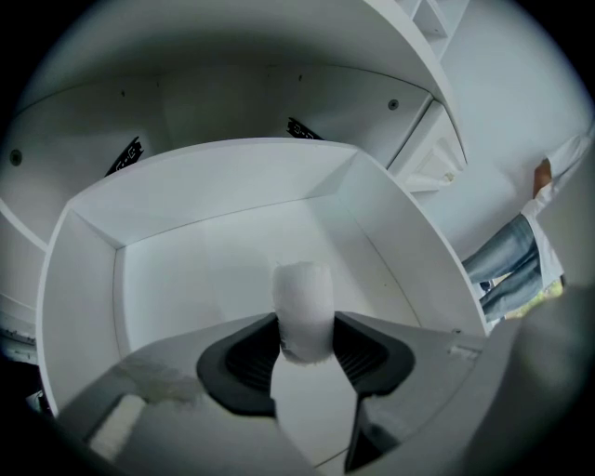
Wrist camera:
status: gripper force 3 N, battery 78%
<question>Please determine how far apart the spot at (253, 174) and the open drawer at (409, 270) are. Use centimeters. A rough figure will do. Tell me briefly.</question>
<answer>Roughly 18 centimeters.</answer>
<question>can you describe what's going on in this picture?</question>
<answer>A gripper with black fingers has a white, rounded object between them, above an empty white drawer that's pulled open. Off to the right, part of a person in jeans and a white top is visible. The view is a round fisheye shot with dark corners.</answer>
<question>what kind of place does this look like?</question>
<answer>It looks like an indoor room with white furniture and pale walls.</answer>
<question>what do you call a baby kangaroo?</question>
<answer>a joey</answer>
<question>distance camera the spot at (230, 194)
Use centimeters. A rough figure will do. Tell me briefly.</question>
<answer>Somewhere near 12 centimeters.</answer>
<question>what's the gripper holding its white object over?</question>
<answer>an open white drawer</answer>
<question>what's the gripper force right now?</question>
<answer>The gripper force is 3 N.</answer>
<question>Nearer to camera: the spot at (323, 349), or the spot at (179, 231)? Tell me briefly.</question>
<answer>Pretty sure it's the spot at (323, 349).</answer>
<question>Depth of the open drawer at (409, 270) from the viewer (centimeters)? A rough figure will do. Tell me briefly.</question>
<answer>Somewhere near 12 centimeters.</answer>
